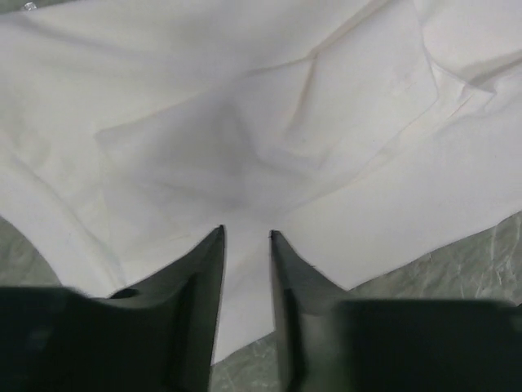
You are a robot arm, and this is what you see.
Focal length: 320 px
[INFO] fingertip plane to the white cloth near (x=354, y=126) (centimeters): 10
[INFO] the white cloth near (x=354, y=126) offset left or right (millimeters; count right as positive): +69
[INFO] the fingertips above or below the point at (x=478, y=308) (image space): above
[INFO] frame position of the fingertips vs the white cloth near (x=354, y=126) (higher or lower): lower
